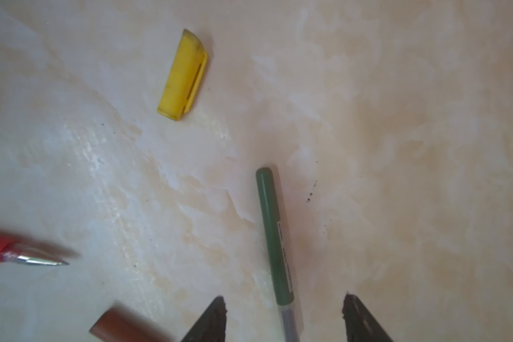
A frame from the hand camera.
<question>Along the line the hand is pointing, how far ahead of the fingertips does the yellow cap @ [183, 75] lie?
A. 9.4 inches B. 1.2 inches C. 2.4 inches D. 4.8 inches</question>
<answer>C.</answer>
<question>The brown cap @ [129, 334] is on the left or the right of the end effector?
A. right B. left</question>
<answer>B.</answer>
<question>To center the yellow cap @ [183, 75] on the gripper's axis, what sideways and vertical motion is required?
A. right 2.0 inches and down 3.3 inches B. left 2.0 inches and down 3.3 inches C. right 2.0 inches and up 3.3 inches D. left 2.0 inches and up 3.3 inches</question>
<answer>D.</answer>
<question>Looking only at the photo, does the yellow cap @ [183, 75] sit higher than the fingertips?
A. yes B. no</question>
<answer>A.</answer>
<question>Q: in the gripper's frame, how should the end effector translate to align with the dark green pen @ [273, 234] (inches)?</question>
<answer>left 0.2 inches and up 0.1 inches</answer>
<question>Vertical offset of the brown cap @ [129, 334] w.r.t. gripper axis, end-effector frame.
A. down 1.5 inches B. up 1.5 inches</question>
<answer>A.</answer>
